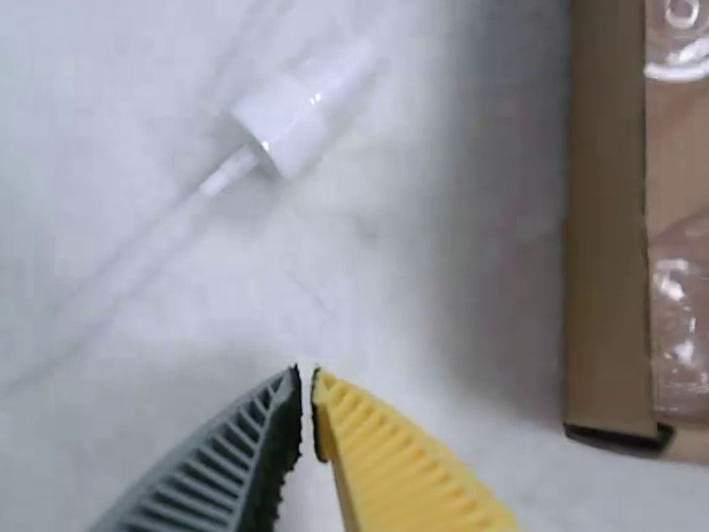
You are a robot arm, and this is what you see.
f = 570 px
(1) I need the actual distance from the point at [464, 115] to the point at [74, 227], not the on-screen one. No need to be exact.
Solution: 12 centimeters.
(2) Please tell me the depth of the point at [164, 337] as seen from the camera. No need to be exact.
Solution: 15 centimeters.
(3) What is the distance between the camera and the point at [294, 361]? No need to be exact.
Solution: 15 centimeters.
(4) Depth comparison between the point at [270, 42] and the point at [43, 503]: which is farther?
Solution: The point at [270, 42].
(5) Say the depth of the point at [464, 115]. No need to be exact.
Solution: 16 centimeters.
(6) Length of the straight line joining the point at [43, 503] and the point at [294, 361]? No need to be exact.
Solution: 8 centimeters.
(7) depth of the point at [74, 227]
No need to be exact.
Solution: 16 centimeters.
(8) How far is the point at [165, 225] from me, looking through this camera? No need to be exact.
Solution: 16 centimeters.
